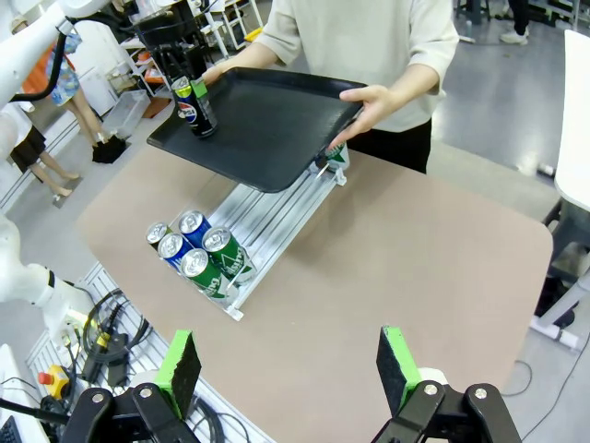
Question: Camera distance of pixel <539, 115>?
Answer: 184.1 centimetres

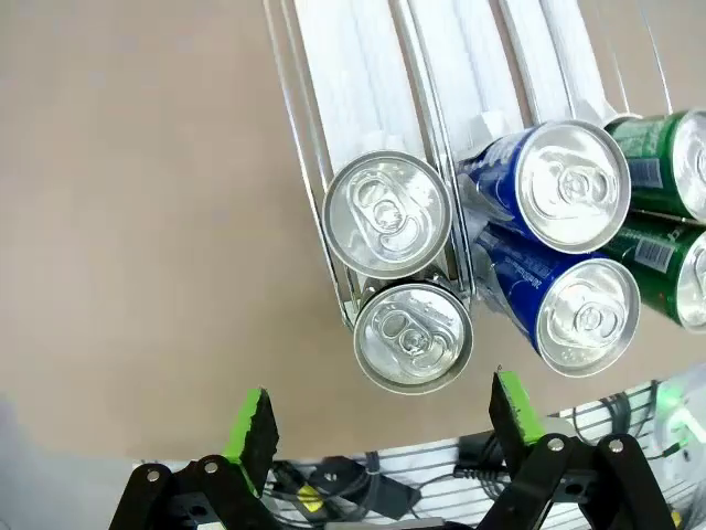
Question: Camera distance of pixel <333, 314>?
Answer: 30.1 centimetres

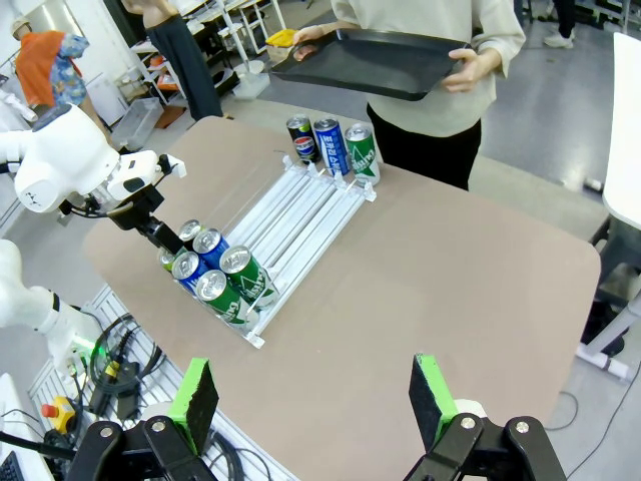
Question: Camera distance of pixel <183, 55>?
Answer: 212.5 centimetres

